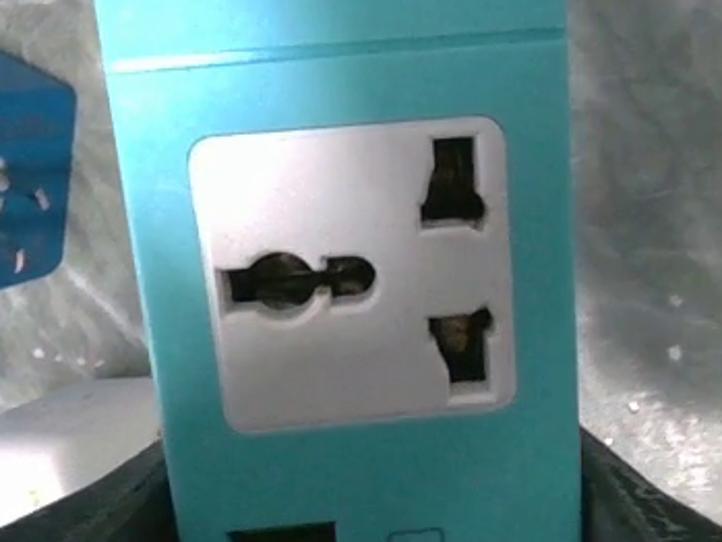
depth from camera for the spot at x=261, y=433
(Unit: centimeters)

~9.8 centimetres.

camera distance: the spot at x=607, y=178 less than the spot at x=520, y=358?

No.

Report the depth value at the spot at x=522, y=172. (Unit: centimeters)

~9.1 centimetres.

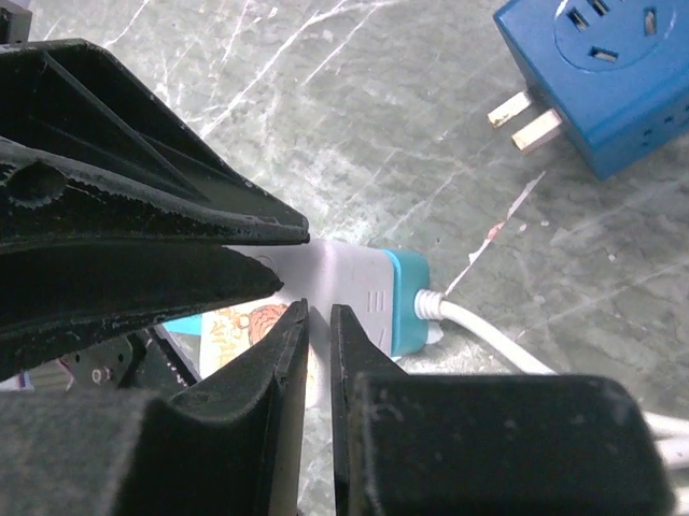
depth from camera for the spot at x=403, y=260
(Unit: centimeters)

~20.7 centimetres.

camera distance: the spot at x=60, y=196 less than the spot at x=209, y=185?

Yes.

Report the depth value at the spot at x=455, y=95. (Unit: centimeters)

~22.3 centimetres.

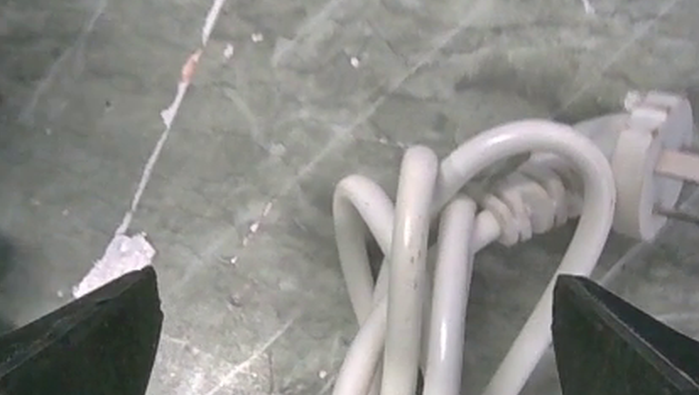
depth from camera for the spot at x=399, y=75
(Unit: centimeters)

~20.1 centimetres.

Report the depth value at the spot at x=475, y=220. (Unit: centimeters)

~16.2 centimetres.

